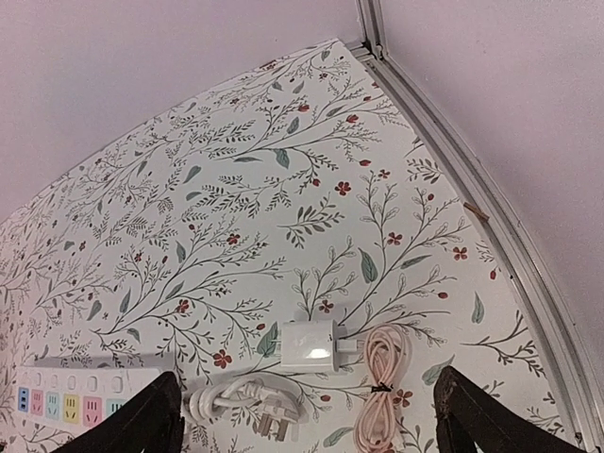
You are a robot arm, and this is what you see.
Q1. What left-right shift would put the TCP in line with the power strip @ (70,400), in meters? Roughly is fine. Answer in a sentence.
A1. The side-to-side move that centers the gripper on the power strip @ (70,400) is 0.26 meters to the left.

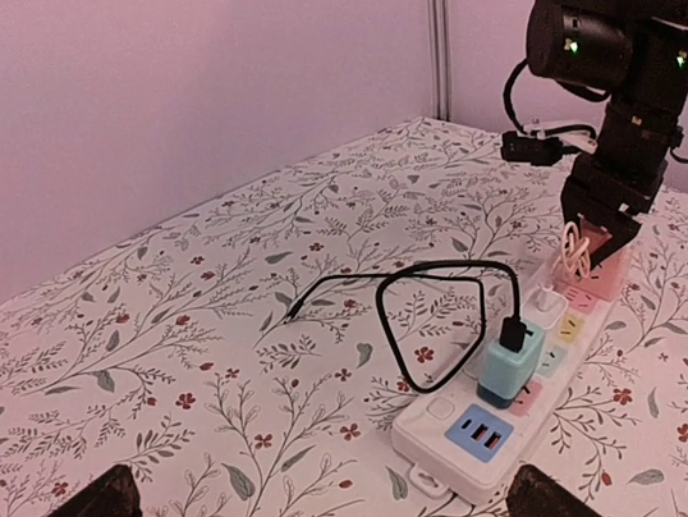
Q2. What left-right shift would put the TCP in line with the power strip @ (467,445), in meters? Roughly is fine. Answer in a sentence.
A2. The side-to-side move that centers the gripper on the power strip @ (467,445) is 0.09 meters to the right.

